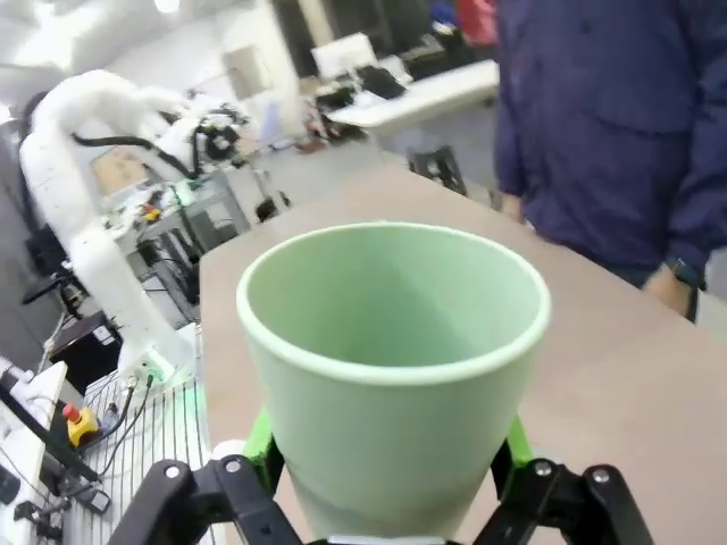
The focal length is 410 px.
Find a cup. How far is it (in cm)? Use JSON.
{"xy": [391, 352], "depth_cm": 16.4}
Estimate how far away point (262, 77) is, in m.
5.058
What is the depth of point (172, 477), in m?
0.101
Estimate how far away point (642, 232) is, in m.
0.499
